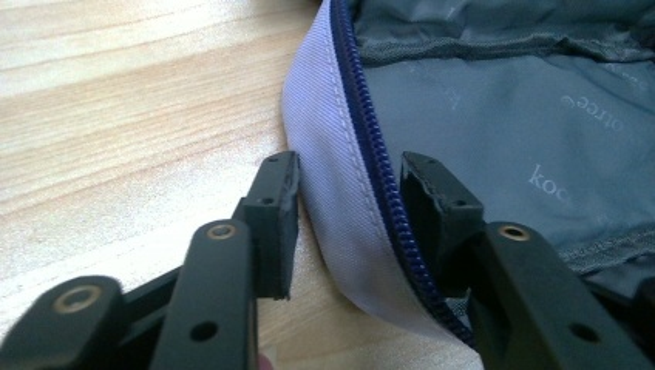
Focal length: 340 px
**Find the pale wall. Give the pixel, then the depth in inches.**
No pale wall in this image.

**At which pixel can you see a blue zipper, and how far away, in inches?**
369,154, 2.6in

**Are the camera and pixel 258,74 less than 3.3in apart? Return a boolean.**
False

